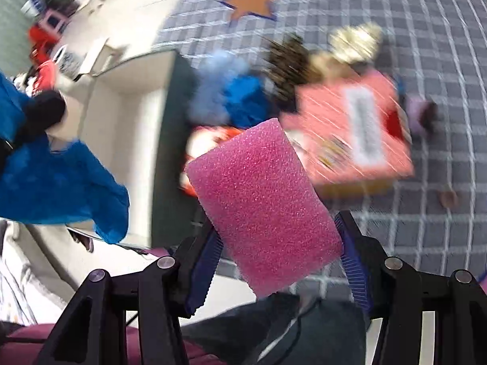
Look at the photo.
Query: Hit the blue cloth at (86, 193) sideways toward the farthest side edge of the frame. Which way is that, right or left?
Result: Right
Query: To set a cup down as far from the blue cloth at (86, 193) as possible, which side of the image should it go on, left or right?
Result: Right
